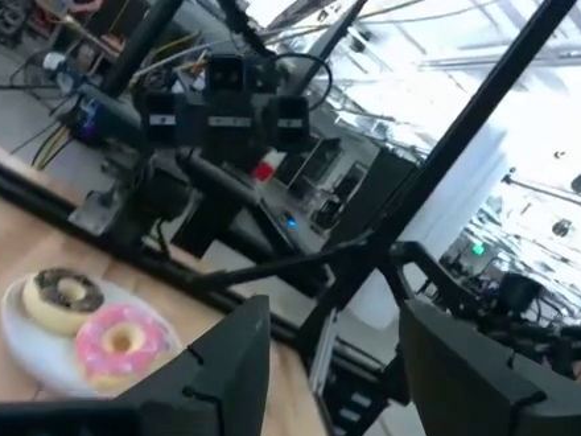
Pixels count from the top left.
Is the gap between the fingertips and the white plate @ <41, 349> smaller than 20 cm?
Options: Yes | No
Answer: No
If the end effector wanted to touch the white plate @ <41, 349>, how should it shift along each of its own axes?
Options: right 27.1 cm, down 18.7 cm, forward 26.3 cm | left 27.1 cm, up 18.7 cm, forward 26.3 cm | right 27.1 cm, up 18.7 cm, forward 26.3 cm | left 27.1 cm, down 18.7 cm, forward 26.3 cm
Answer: left 27.1 cm, down 18.7 cm, forward 26.3 cm
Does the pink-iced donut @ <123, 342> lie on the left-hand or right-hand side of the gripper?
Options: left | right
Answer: left
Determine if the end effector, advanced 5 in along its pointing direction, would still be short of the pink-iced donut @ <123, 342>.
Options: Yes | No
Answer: Yes
